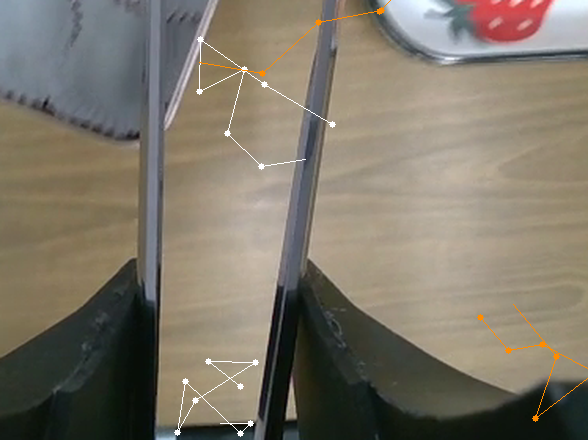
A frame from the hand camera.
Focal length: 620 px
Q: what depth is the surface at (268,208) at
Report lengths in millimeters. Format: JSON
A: {"estimate_mm": 326}
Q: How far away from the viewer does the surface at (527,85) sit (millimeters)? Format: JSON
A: {"estimate_mm": 327}
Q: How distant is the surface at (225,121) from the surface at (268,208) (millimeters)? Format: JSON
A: {"estimate_mm": 51}
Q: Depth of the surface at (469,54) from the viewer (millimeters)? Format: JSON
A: {"estimate_mm": 299}
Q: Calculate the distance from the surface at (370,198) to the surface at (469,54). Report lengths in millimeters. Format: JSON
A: {"estimate_mm": 87}
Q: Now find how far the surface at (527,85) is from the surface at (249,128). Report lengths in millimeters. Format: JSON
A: {"estimate_mm": 145}
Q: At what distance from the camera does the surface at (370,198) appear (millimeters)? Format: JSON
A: {"estimate_mm": 332}
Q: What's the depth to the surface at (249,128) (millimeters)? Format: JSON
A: {"estimate_mm": 313}
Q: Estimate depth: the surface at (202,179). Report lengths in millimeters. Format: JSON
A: {"estimate_mm": 317}
